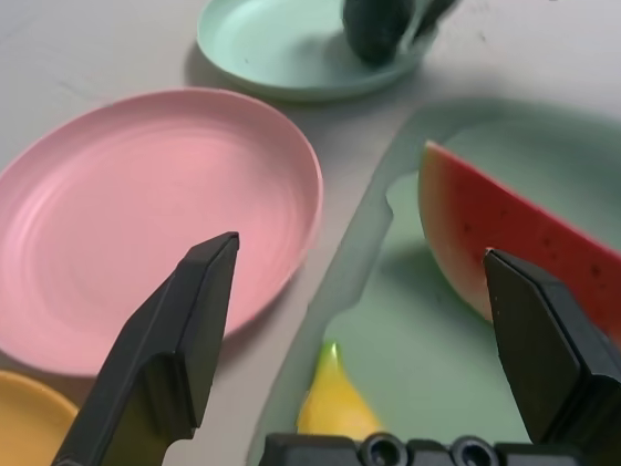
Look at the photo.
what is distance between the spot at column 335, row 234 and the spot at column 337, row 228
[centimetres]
0.4 cm
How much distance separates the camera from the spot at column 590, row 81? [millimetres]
316 mm
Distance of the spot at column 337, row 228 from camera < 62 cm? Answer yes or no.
Yes
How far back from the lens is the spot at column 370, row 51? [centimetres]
32.2 cm
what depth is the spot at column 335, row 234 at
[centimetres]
25.9 cm
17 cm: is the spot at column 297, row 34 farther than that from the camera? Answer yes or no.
Yes
